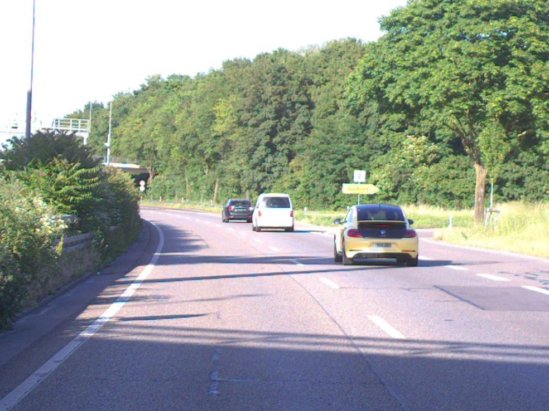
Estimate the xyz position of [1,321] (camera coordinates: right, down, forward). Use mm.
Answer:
(-2953, 1251, 20724)

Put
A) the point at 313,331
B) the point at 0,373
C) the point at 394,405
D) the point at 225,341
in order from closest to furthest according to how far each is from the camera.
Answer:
the point at 394,405 < the point at 0,373 < the point at 225,341 < the point at 313,331

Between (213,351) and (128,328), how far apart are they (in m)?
3.31

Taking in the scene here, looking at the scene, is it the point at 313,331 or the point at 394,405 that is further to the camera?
the point at 313,331

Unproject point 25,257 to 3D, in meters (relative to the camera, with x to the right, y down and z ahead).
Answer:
(-2.84, 0.59, 21.82)

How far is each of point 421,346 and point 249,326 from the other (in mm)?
3058

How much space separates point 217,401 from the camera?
14.2 m

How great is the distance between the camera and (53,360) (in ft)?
57.0

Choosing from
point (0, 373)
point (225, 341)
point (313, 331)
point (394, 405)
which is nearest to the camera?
point (394, 405)

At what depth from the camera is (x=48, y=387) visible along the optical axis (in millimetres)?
15034

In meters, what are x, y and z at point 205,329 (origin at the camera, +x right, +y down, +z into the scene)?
(-0.78, 1.40, 21.70)

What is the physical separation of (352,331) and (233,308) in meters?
4.58

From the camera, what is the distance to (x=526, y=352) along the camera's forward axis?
19.1 meters

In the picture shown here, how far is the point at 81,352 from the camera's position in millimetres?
18132

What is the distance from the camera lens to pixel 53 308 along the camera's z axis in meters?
25.1

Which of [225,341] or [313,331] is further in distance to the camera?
[313,331]

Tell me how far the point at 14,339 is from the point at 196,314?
501 centimetres

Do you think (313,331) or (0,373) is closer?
(0,373)

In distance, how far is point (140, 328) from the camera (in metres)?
21.7

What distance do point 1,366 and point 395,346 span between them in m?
4.66

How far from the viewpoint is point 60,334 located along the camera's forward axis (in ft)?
67.6

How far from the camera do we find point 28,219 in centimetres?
2585

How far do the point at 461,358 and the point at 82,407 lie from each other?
5.61m
